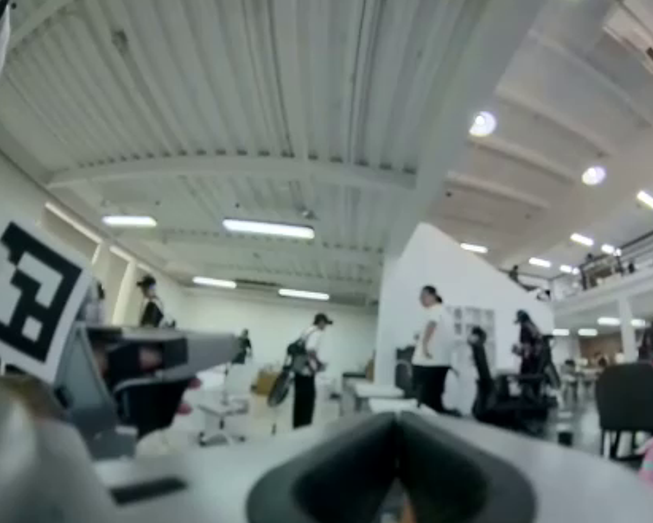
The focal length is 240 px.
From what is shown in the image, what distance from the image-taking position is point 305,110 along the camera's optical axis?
6.101ft

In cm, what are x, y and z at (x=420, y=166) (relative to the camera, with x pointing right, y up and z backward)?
(80.5, 89.2, -201.2)

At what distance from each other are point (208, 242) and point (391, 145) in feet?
12.023

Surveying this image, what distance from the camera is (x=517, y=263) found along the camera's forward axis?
6.513 m

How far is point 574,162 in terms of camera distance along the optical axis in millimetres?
4080

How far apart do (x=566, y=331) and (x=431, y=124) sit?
7745mm

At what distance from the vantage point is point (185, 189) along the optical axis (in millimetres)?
3176

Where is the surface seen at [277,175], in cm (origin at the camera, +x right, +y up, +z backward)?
(-50.2, 84.1, -241.4)

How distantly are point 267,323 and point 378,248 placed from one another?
152.04 inches

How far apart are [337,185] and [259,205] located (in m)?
1.192

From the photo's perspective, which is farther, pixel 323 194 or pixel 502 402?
pixel 323 194

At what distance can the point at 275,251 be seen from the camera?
4300 mm

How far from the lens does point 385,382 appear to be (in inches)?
113.28

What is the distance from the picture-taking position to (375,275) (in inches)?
202.89

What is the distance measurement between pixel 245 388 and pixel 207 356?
9.460ft

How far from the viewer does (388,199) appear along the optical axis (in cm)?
272.1

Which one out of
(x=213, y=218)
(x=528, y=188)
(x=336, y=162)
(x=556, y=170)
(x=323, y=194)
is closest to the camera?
(x=336, y=162)

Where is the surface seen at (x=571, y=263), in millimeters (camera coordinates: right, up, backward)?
(7454, 219, -4951)

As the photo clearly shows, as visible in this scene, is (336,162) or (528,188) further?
(528,188)

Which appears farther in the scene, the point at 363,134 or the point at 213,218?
the point at 213,218

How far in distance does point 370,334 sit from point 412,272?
2949 mm

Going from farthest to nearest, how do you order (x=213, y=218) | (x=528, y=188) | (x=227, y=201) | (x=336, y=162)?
1. (x=528, y=188)
2. (x=213, y=218)
3. (x=227, y=201)
4. (x=336, y=162)

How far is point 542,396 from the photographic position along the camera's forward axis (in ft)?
4.968
